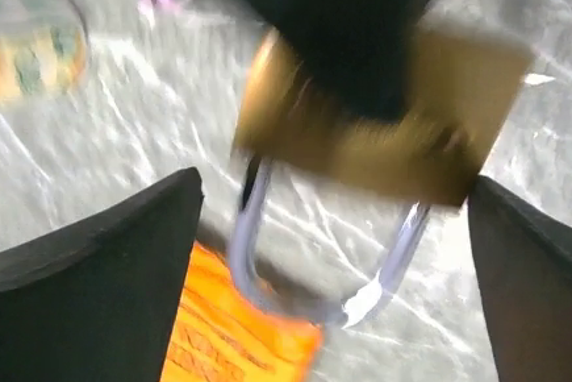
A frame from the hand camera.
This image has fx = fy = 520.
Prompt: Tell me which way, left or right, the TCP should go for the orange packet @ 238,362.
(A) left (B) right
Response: (A) left

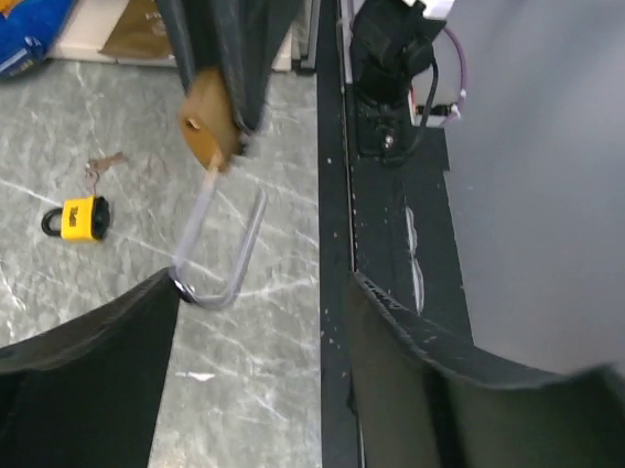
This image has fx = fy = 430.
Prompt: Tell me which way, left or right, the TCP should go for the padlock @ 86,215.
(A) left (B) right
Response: (A) left

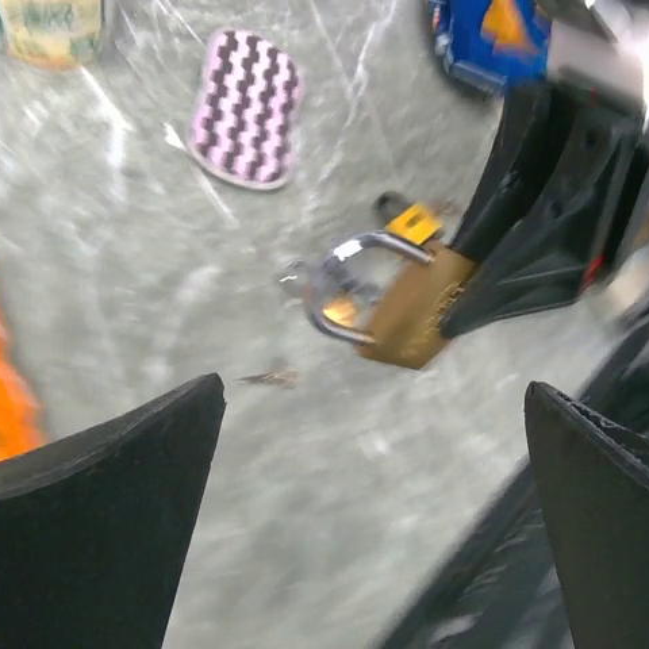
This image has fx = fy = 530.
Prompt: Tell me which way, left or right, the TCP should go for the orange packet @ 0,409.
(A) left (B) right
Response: (A) left

